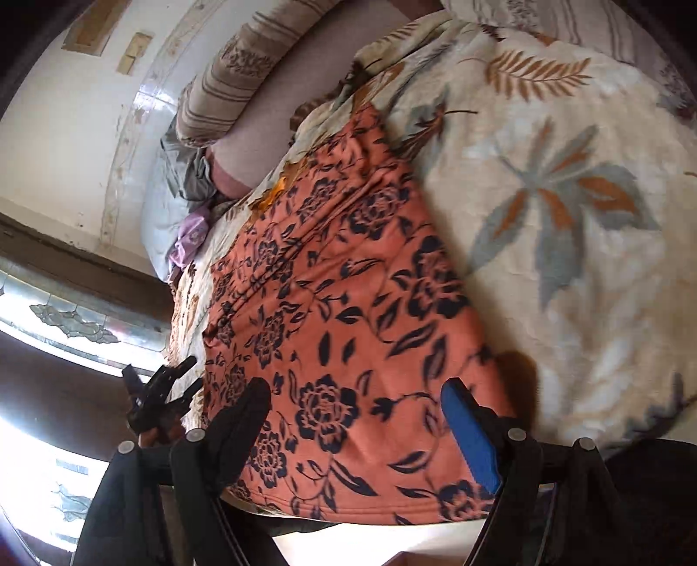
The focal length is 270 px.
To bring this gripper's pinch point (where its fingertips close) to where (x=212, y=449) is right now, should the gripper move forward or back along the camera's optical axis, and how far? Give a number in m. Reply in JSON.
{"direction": "back", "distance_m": 0.064}

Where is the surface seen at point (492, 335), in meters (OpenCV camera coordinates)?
(0.087, 0.018, 0.150)

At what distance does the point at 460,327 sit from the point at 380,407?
0.083 metres

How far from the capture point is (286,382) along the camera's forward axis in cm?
26.7

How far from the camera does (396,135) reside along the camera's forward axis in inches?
11.33

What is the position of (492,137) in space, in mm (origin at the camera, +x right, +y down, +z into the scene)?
(127, -154, 183)

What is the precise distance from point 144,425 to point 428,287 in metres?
0.424

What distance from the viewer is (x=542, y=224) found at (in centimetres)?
13.8

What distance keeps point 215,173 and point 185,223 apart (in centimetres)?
18.9

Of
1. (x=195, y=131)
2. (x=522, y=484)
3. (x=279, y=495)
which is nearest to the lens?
(x=522, y=484)

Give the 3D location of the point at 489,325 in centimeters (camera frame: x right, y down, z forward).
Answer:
(8.6, 1.2, 15.4)

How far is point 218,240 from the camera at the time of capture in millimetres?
692

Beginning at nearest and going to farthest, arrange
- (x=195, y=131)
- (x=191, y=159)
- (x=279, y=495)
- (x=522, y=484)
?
(x=522, y=484) < (x=279, y=495) < (x=195, y=131) < (x=191, y=159)

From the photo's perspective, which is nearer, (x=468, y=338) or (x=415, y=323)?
(x=468, y=338)

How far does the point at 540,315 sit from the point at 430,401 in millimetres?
88

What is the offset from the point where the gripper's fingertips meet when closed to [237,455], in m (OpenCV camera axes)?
(-0.039, 0.012, -0.057)

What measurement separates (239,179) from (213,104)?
0.252 metres

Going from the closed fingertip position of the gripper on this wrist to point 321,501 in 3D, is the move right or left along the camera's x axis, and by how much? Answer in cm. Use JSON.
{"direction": "left", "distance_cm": 3.0}

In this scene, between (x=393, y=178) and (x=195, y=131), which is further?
(x=195, y=131)

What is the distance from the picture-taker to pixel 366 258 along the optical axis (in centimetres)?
24.7

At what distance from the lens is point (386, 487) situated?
0.531ft

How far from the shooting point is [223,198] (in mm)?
716

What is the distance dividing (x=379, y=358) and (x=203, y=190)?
77.9 cm

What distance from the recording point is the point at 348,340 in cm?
22.8

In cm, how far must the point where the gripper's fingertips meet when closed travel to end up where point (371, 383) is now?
7.3

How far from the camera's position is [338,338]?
0.237 m

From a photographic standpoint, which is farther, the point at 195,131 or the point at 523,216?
the point at 195,131
